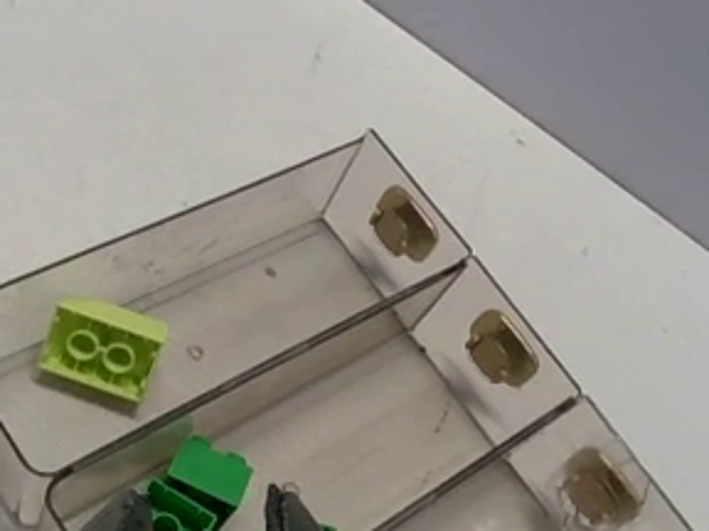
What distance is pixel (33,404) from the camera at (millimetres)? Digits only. 398
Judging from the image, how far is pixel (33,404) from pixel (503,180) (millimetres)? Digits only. 313
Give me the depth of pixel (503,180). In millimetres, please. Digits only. 590
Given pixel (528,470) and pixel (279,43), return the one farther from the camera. pixel (279,43)
